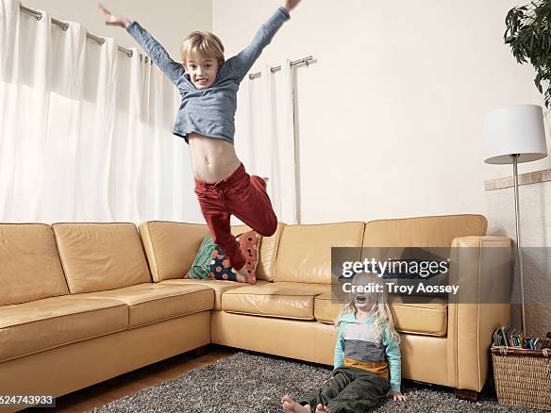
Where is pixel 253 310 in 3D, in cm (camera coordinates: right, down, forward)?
(-13, 61, 250)

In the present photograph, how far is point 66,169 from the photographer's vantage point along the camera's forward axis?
305 centimetres

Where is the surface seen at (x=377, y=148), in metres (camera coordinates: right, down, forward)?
(0.80, -0.45, 3.31)

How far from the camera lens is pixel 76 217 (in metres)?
3.08

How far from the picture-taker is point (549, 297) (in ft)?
7.45

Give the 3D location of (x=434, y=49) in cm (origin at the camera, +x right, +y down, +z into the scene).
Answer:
(116, -115, 311)

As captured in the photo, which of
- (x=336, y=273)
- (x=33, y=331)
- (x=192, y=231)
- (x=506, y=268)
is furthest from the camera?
(x=192, y=231)

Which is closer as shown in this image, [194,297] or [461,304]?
[461,304]

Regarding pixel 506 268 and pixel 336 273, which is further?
pixel 336 273

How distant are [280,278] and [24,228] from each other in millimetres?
1656

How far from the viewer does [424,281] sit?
7.07ft

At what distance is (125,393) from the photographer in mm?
2051

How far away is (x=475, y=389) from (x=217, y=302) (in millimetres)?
1507

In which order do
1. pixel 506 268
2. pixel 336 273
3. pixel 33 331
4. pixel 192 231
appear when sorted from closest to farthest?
pixel 33 331, pixel 506 268, pixel 336 273, pixel 192 231

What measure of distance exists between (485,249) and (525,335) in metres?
0.74

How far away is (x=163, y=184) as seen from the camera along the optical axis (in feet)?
12.5

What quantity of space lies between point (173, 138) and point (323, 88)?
145 cm

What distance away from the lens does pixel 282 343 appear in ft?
7.92

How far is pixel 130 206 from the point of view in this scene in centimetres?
347

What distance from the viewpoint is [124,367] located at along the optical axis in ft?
7.10

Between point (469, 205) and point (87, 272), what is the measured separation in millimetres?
2531

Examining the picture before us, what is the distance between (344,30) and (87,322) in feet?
9.62

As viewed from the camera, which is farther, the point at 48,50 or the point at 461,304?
the point at 48,50
